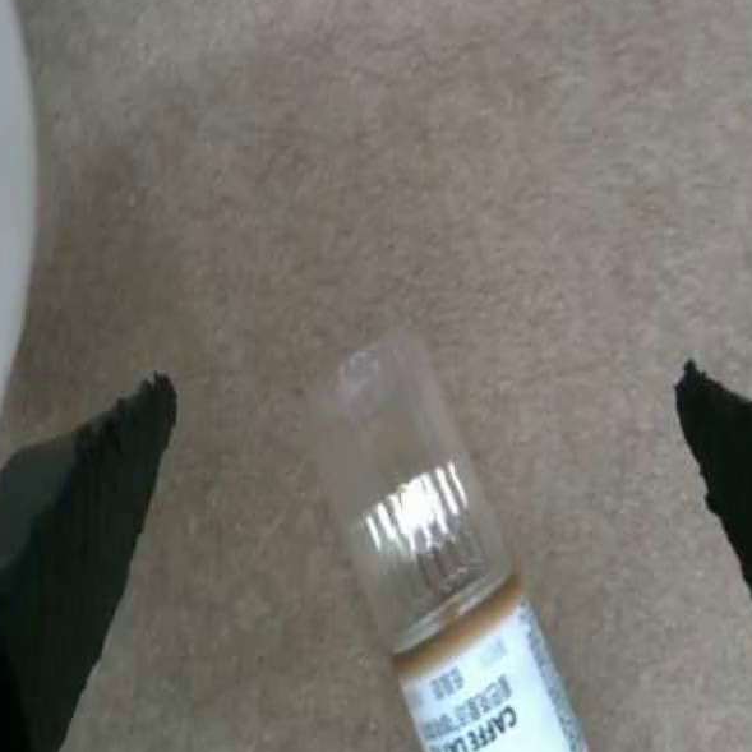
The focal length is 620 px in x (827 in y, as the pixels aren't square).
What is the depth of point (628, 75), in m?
0.270
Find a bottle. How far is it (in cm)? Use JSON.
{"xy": [499, 734], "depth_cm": 19.5}
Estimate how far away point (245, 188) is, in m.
0.279
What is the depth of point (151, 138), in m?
0.286
